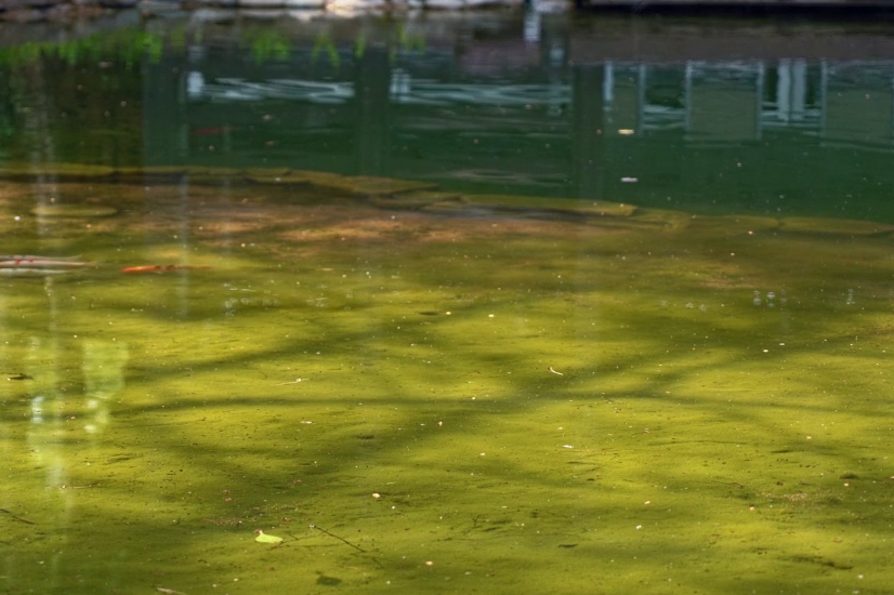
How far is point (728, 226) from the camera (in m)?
6.461
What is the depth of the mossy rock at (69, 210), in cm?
684.4
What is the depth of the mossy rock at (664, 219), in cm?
657.4
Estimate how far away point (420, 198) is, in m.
6.996
